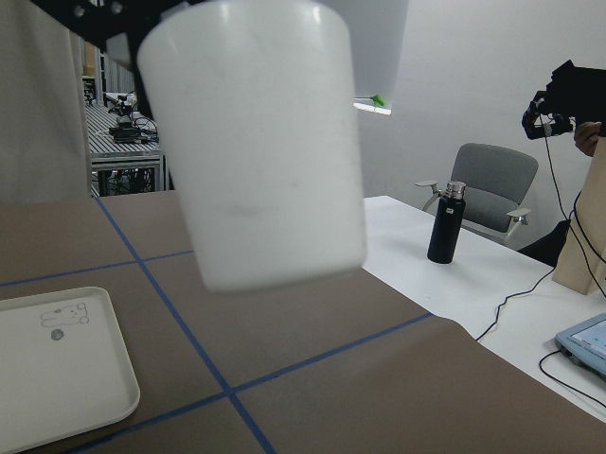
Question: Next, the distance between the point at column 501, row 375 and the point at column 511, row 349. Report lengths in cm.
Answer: 27.9

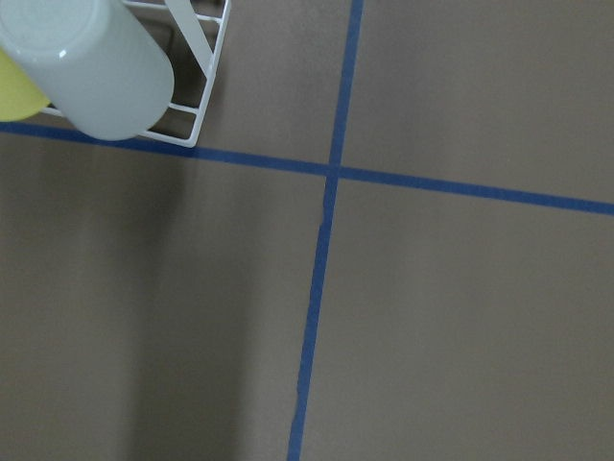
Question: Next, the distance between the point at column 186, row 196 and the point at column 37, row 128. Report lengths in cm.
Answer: 13.4

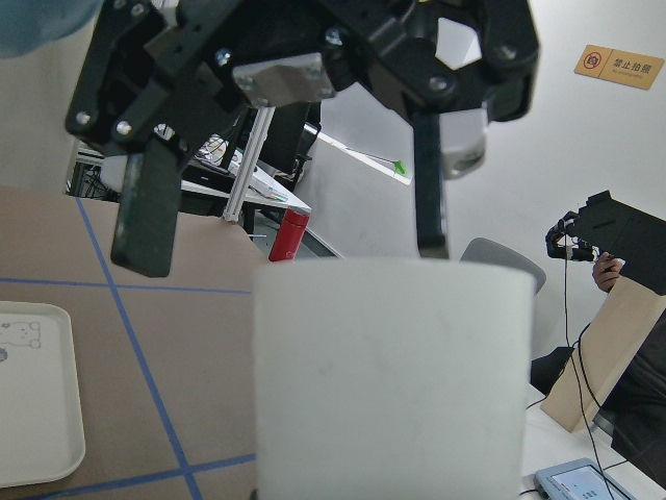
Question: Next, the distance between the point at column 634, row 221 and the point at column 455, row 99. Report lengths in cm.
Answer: 118.6

